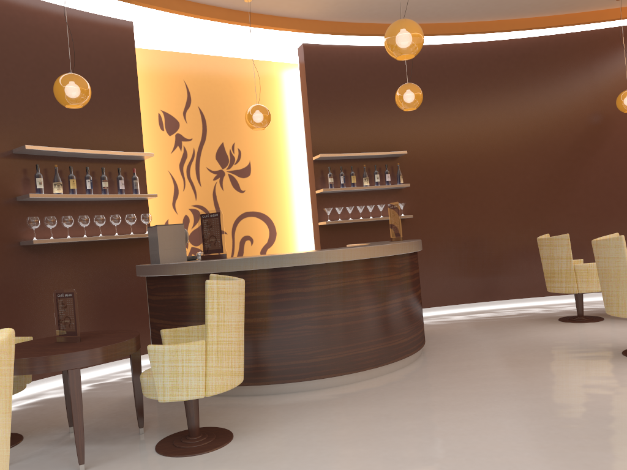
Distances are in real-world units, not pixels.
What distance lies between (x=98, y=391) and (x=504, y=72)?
6.61m

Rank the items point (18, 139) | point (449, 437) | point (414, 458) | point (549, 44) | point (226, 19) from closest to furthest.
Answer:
point (414, 458) < point (449, 437) < point (18, 139) < point (226, 19) < point (549, 44)

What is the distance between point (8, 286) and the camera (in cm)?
495

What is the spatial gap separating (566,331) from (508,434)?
304cm

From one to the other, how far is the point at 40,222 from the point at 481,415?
416 cm

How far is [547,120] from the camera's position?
772 cm

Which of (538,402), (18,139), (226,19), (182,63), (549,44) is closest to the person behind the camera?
(538,402)

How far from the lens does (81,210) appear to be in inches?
219

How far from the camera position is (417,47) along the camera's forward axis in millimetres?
4007

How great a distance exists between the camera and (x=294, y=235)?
25.7ft

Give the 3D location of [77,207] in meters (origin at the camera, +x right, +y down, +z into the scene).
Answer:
(-2.40, -0.28, 5.52)

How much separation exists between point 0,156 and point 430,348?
4.48 metres

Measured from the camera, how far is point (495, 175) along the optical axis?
25.4 ft

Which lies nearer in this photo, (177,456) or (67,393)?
(177,456)

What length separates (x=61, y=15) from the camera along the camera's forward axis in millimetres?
5543

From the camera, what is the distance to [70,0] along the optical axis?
5.62 metres

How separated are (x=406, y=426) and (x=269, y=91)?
221 inches

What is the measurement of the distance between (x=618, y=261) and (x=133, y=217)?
458 cm

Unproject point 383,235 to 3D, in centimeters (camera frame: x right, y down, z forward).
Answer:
(97, 0, 748)

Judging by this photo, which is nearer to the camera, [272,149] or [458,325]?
[458,325]

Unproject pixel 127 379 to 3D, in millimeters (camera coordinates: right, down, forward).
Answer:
(-1801, 1399, 5245)

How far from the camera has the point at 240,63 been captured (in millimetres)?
7563

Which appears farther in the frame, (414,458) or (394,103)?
(394,103)
